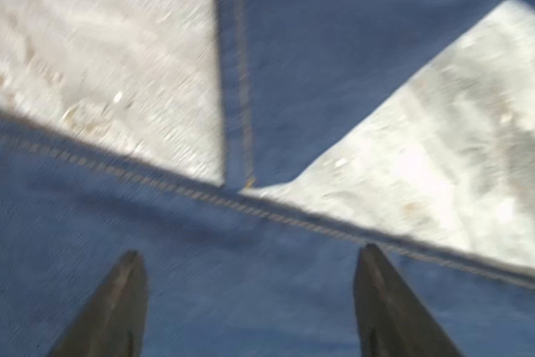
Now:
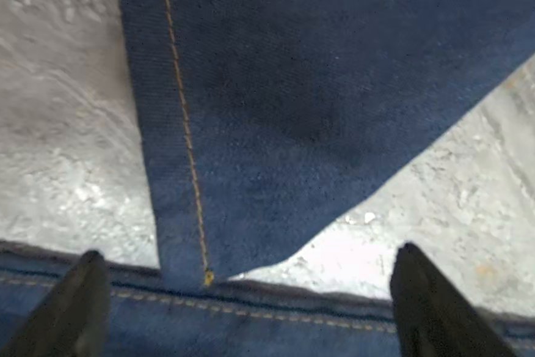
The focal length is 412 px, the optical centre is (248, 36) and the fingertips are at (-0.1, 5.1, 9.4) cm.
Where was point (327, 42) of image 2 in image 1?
[319, 49]
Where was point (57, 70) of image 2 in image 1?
[176, 55]
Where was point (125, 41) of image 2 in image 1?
[216, 42]
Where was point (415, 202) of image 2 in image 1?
[367, 157]
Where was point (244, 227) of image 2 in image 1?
[271, 153]
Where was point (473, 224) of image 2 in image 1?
[401, 175]
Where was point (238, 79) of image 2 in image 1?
[273, 66]
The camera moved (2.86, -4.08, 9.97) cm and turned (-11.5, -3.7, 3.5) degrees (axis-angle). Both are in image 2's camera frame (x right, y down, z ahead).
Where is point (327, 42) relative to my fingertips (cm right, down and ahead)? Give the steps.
Same point in image 1: (319, 49)
Lens distortion: small
Corrected for the turn = (319, 49) rotated by (11.5, 3.7, -3.5) degrees = (346, -40)
Shift in y = -40 − 42 = -82 px
Pixels from centre = -40 − 36 = -76 px
Depth = (focal length × move down − pixels from centre × move ahead) ÷ shift = (412 × (-4.08) − (-76) × 9.97) ÷ (-82) = (-1680.96 − (-757.72)) ÷ (-82) = -923.24 ÷ (-82) = 11.3 cm
Right of the camera = (x − centre x) × depth ÷ focal length = (327 − 248) × 11.3 ÷ 412 = 2.2 cm
Down from the camera = (y − centre y) × depth ÷ focal length = (42 − 36) × 11.3 ÷ 412 = 0.2 cm
From the fingertips = (right, down, depth) − fingertips = (2.2, 0.2, 11.3) − (-0.1, 5.1, 9.4) = (2.3, -4.9, 1.9) cm
Would closing now pinch that exact spot? no
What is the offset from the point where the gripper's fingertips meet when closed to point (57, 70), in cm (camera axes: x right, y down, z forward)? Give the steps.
Same point in image 1: (176, 55)
Lens distortion: small
Corrected for the turn = (176, 55) rotated by (11.5, 3.7, -3.5) degrees = (201, -24)
Shift in x = 201 − 57 = 144 px
Pixels from centre = 201 − 248 = -47 px
Depth = (focal length × move right − pixels from centre × move ahead) ÷ shift = (412 × 2.86 − (-47) × 9.97) ÷ 144 = (1178.32 − (-468.59)) ÷ 144 = 1646.91 ÷ 144 = 11.4 cm
Right of the camera = (x − centre x) × depth ÷ focal length = (57 − 248) × 11.4 ÷ 412 = -5.3 cm
Down from the camera = (y − centre y) × depth ÷ focal length = (70 − 36) × 11.4 ÷ 412 = 0.9 cm
From the fingertips = (right, down, depth) − fingertips = (-5.3, 0.9, 11.4) − (-0.1, 5.1, 9.4) = (-5.2, -4.2, 2.0) cm
Would closing now pinch that exact spot? no
